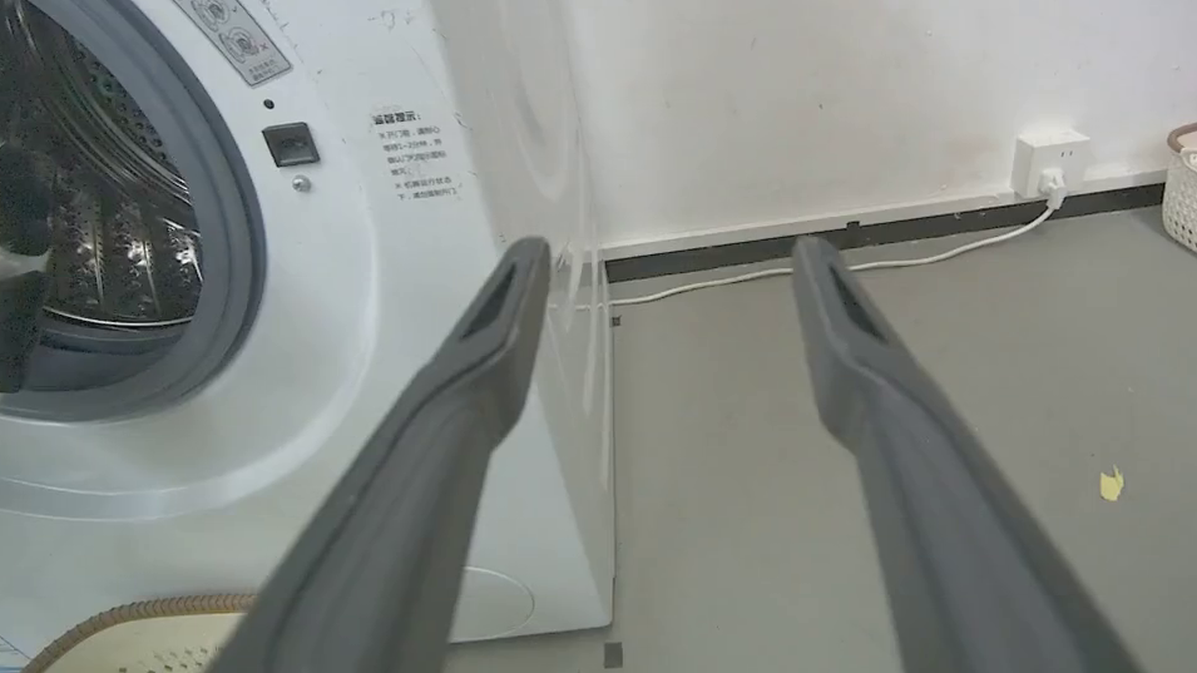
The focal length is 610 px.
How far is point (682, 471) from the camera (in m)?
0.697
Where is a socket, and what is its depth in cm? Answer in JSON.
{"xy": [1055, 147], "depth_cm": 94.1}
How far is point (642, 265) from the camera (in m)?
1.006
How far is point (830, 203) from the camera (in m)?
0.981
